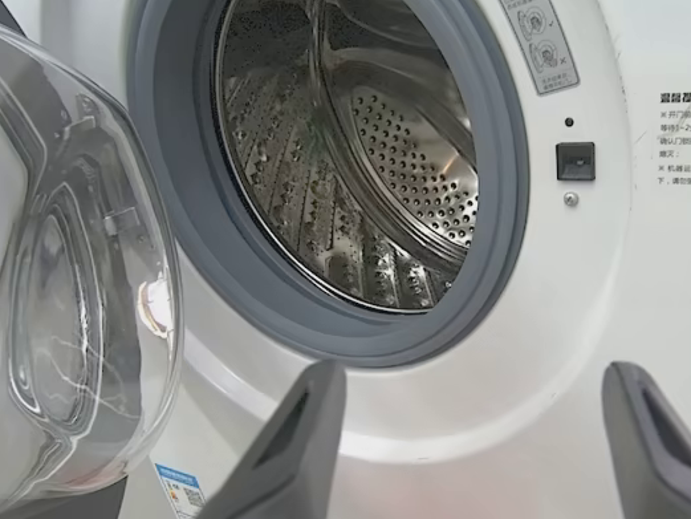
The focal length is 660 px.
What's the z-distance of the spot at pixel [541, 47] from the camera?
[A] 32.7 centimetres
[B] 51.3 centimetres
[A] 32.7 centimetres
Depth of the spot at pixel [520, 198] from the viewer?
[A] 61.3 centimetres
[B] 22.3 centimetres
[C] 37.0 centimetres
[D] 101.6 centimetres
[C] 37.0 centimetres
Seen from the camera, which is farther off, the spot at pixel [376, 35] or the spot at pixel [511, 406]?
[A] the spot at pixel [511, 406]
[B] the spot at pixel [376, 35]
[B] the spot at pixel [376, 35]
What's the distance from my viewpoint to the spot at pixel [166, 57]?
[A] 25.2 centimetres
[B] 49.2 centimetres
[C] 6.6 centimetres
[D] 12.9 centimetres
[B] 49.2 centimetres
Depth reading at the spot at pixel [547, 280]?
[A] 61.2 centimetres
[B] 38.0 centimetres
[B] 38.0 centimetres
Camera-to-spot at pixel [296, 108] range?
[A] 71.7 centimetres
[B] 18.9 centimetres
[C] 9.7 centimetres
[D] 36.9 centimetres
[A] 71.7 centimetres
